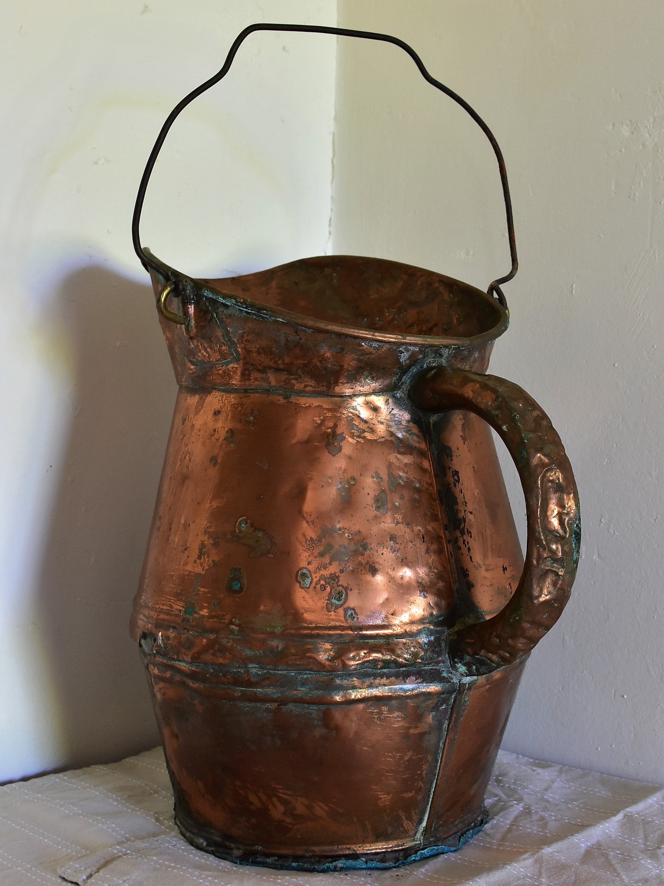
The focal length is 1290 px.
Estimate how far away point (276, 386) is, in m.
0.779
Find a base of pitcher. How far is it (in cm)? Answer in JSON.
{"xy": [327, 860], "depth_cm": 76.7}
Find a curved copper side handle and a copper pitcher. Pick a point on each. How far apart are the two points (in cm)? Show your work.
Curved copper side handle: at (540, 513), depth ~ 73.9 cm
Copper pitcher: at (342, 551), depth ~ 75.1 cm
Gap in the image plane ~ 11.6 cm
Depth gap = 75.1 - 73.9 = 1.2 cm
Total distance = sqrt(gap in the image plane**2 + depth gap**2) = sqrt(11.6**2 + 1.2**2) = 11.7 cm
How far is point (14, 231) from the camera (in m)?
0.898
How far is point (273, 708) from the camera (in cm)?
74.3
